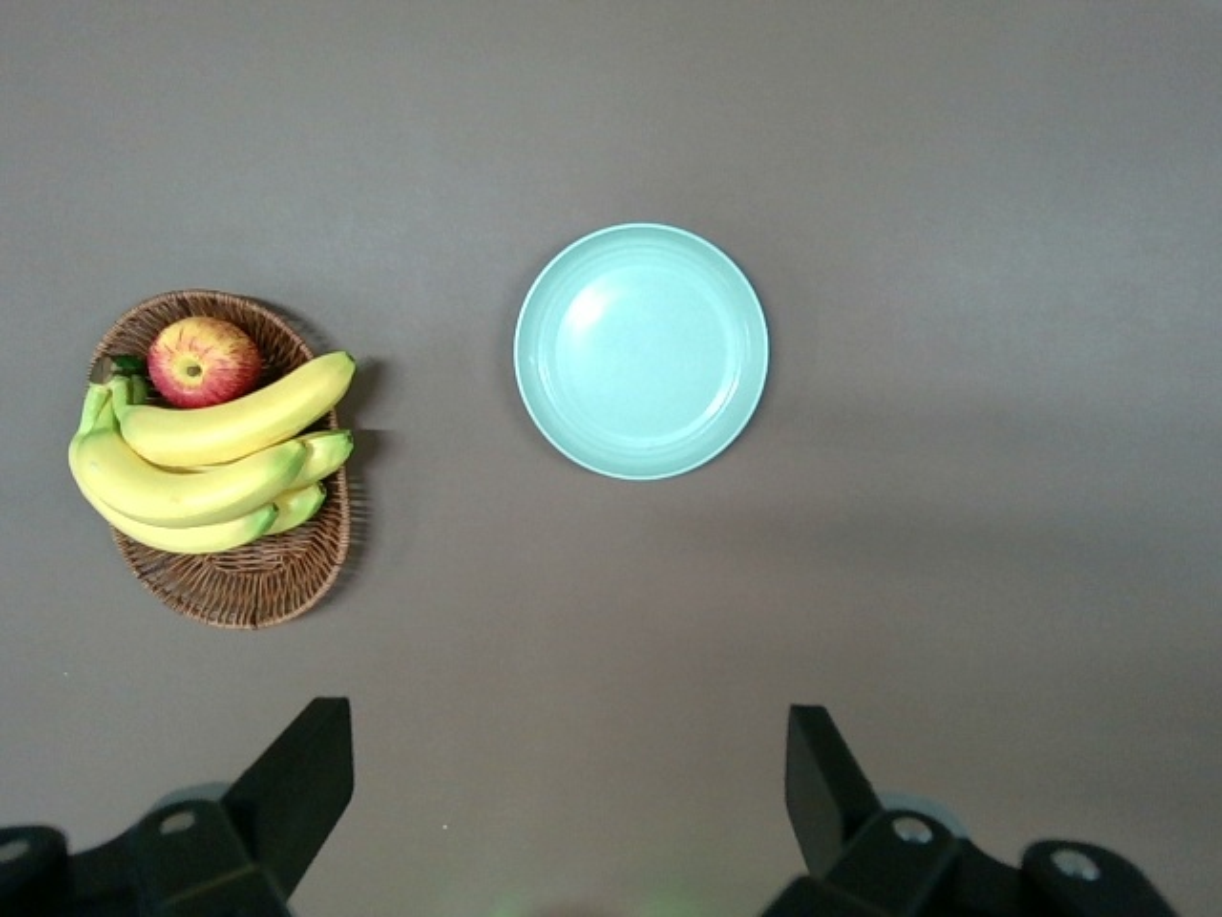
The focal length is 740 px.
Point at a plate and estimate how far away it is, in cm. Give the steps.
Pixel: (642, 333)
Edges: (514, 351), (768, 351)
Apparent size = 768 − 514 = 254 px
Actual size ≈ 19.9 cm
Distance = focal length × actual size ÷ apparent size = 740 × 19.9 ÷ 254 = 58.0 cm
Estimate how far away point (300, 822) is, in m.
0.127
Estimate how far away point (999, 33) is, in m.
0.549
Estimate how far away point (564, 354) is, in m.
0.599
